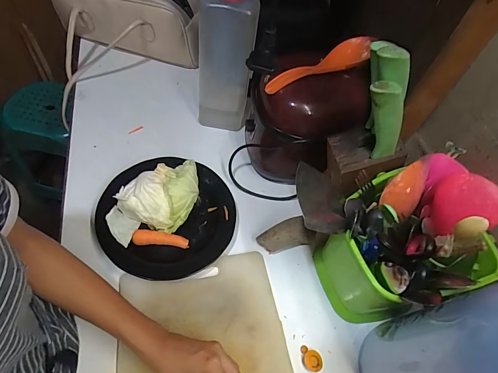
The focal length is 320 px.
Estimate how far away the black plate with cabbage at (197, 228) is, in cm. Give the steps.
Opposite edges: (93, 218), (236, 218)
Physical span ≈ 23.5 cm
Span in pixels = 236 - 93 = 143 px
Distance = focal length * physical span / span in pixels = 320 * 23.5 / 143 = 52.6 cm
